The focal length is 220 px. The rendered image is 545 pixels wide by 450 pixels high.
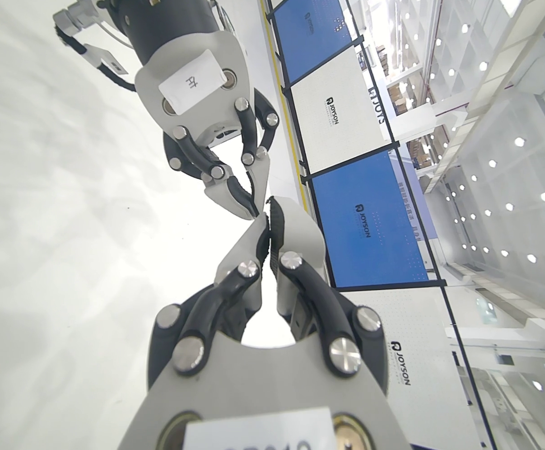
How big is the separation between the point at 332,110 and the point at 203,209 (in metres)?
2.62

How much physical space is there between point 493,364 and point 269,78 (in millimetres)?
8442

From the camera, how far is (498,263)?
21.860ft

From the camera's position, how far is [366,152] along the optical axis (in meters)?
2.22

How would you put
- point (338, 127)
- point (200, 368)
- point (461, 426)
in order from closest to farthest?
point (200, 368) < point (461, 426) < point (338, 127)

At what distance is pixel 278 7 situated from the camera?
9.264 ft

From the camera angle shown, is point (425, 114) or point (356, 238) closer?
point (356, 238)

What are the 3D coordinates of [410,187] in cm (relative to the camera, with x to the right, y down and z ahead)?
(139.7, -38.2, 200.5)

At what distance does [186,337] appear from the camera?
2.55 inches

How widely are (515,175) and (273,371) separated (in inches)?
316.70

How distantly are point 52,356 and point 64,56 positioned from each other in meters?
0.35

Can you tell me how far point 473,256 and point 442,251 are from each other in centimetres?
84.4

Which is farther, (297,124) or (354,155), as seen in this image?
(297,124)

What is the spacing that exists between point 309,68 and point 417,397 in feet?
12.26

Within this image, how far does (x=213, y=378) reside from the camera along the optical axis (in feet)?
0.18

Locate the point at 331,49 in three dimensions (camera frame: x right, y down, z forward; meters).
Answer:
(0.753, -2.207, 2.414)

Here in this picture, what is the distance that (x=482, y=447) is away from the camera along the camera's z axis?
1586 millimetres

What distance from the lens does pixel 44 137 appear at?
219 mm

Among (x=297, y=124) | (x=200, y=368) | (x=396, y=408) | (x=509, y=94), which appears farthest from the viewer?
(x=509, y=94)

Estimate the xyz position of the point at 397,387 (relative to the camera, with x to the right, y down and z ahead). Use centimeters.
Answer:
(115.1, 148.5, 192.5)

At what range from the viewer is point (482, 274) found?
6959 mm

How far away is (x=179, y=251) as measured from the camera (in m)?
0.33

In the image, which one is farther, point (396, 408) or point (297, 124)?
point (297, 124)
